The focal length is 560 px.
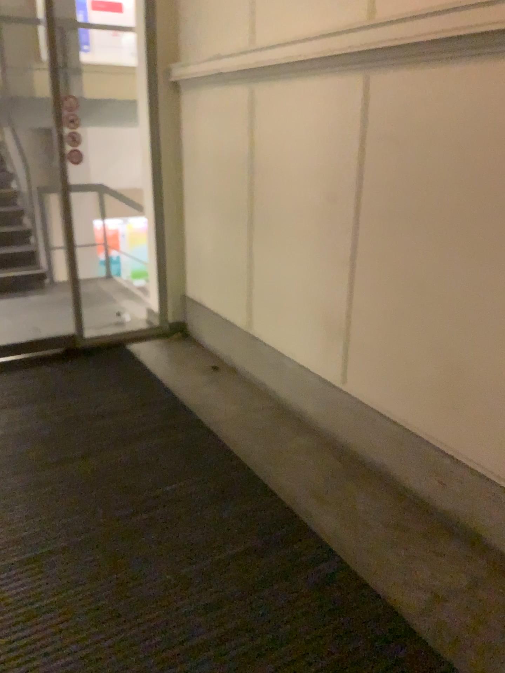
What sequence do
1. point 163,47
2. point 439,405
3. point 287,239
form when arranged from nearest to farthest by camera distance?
point 439,405
point 287,239
point 163,47

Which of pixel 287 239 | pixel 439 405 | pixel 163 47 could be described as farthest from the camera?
pixel 163 47

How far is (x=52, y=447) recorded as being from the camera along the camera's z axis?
8.95 ft

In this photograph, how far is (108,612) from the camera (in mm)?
1799

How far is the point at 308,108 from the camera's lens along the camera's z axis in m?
2.59

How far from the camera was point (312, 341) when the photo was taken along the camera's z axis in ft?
9.34

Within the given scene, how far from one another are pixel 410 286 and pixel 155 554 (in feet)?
4.55

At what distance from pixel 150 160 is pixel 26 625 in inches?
128

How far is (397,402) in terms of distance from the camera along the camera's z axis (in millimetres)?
2373

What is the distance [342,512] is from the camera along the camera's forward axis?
2.27 meters

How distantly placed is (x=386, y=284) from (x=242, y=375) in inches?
56.8

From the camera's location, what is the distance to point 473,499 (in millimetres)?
2082

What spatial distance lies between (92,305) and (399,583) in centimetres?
373

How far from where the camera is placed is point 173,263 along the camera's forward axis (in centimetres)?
428

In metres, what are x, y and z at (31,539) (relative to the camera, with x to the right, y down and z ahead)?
(-0.83, 0.79, 2.12)

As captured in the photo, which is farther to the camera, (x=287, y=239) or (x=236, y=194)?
(x=236, y=194)

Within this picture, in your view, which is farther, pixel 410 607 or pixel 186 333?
pixel 186 333

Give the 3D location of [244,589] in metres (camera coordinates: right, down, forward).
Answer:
(-0.02, 0.87, 1.89)

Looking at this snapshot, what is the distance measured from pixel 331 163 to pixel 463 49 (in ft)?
2.51

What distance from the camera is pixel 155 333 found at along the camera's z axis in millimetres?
4227

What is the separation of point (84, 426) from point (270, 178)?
5.29ft

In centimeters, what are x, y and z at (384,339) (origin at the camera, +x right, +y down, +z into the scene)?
(56, 4, 238)

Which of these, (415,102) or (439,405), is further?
(439,405)
